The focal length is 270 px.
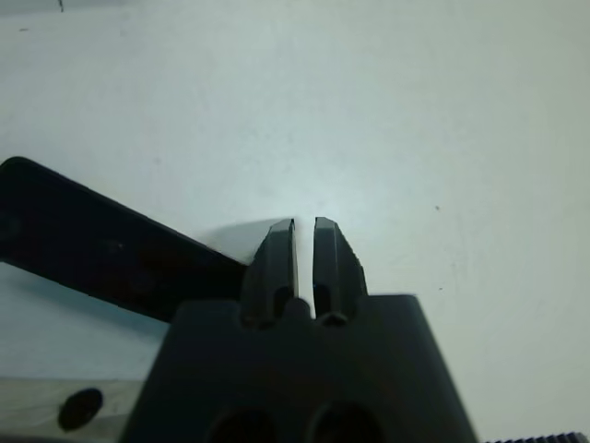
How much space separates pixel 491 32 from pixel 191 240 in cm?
23.6

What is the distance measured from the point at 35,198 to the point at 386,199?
0.470 ft

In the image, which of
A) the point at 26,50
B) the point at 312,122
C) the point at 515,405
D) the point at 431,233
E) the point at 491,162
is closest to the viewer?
the point at 26,50

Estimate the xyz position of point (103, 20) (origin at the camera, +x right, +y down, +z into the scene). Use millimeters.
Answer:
(-69, -74, 91)

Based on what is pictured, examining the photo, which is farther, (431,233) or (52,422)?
(431,233)

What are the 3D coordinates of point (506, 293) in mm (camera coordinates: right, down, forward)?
(148, 42, 200)

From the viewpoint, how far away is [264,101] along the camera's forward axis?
116 mm

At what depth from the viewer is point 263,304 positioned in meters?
0.072

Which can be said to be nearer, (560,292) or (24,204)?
(24,204)

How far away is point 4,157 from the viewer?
81 mm

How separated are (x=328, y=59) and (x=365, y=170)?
5.5 cm

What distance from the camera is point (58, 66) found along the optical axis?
8.6 centimetres

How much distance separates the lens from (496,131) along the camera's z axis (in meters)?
0.188

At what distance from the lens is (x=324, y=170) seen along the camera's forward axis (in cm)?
13.0

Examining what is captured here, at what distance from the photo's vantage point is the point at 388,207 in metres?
0.148

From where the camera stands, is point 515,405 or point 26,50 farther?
point 515,405

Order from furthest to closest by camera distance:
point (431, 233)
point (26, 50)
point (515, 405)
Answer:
point (515, 405) → point (431, 233) → point (26, 50)

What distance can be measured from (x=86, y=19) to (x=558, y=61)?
0.333m

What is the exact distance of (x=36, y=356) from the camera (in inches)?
3.40

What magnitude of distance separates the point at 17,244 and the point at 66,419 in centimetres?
5.9

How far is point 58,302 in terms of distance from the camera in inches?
3.49

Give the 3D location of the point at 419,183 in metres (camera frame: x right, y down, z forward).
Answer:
(0.067, -0.031, 0.158)
